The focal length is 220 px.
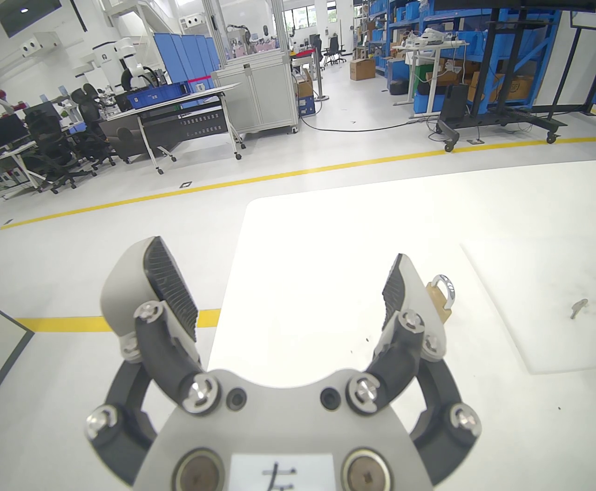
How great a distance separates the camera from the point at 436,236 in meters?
0.364

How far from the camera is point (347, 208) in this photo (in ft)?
1.503

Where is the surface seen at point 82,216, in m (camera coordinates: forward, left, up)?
(2.255, 2.204, 0.309)

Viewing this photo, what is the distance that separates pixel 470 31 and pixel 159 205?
3.703 m

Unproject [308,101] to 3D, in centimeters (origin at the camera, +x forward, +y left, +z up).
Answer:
(323.8, -28.2, 213.8)

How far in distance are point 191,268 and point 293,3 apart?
22.660ft

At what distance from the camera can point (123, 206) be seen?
87.50 inches

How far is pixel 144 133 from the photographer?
2.477m

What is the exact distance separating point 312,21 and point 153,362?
7530 millimetres

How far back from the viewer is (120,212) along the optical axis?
2.154 meters

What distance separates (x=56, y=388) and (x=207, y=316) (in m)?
0.824

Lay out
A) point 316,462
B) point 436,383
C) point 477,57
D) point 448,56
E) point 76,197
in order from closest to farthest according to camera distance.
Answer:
point 316,462 → point 436,383 → point 477,57 → point 448,56 → point 76,197

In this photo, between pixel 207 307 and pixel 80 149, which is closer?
pixel 207 307

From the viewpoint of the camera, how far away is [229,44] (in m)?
2.568

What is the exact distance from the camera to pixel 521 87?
82.49 inches

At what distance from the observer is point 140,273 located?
0.285ft

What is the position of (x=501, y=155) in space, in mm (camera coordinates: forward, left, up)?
(1769, -1793, 768)

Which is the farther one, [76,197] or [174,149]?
[174,149]

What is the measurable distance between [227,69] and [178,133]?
3.090ft

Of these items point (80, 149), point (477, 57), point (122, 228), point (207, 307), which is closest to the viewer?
point (207, 307)

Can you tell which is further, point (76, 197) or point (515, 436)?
point (76, 197)

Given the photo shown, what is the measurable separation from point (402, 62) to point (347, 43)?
2999mm

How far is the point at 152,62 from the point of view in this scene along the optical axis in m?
4.210
